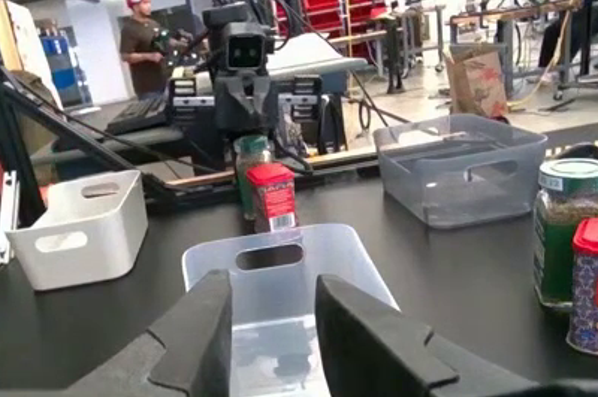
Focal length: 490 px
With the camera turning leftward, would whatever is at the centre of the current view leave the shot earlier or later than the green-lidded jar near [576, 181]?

Later

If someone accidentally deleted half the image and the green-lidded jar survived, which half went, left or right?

Left

